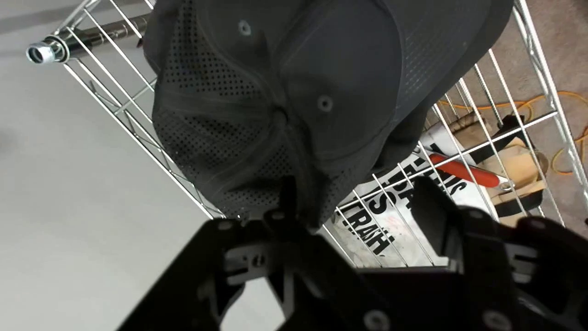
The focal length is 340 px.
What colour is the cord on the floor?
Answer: Orange
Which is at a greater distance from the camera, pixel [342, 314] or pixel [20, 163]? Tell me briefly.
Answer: It's pixel [20, 163].
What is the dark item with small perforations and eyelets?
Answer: It is a baseball-style cap.
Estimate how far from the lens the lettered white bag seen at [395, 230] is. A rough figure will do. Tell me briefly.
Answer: About 0.71 m.
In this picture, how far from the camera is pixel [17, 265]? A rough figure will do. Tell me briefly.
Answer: 0.50 m from the camera.
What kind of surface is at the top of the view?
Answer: A wire rack shelf
